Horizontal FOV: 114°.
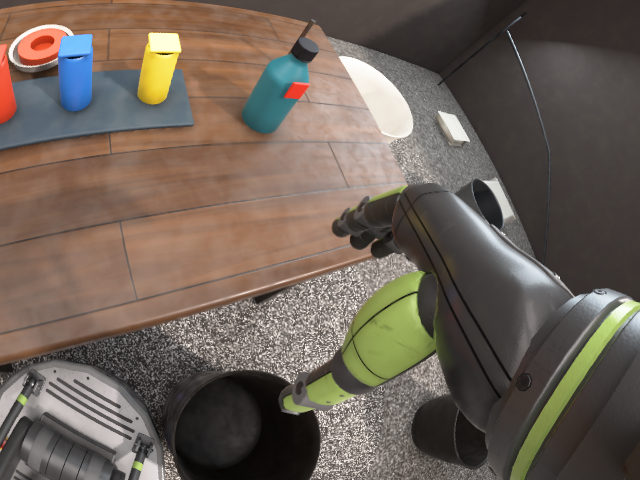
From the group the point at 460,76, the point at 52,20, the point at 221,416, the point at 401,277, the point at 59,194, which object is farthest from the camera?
the point at 460,76

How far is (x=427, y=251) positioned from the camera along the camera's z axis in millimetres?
103

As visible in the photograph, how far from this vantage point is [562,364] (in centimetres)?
4.8

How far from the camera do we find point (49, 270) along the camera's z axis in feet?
0.892

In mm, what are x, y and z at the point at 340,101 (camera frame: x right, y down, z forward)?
(45, -303, 662)

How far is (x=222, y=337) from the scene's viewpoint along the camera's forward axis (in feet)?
3.596

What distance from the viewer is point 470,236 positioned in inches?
3.68

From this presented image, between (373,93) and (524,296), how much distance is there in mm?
2164

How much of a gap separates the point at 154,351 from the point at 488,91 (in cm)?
377.8

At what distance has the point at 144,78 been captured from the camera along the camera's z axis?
361 millimetres

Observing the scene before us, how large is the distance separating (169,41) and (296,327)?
1120 millimetres

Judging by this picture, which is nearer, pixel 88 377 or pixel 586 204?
pixel 88 377

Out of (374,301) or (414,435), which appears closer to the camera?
(374,301)

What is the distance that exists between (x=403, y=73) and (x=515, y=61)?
1314 millimetres

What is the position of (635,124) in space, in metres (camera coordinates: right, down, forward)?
(2.927, -1.072, 1.828)

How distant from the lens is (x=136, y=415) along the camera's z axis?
0.651 meters

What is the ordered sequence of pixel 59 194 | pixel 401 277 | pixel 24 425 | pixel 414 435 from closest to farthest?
1. pixel 401 277
2. pixel 59 194
3. pixel 24 425
4. pixel 414 435

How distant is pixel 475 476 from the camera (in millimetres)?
1452

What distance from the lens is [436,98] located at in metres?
2.999

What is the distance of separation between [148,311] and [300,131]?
396 mm

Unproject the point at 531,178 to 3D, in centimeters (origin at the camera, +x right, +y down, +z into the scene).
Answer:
(222.7, -64.8, 285.6)

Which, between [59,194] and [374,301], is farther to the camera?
[59,194]

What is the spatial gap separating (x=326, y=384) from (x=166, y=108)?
0.455m
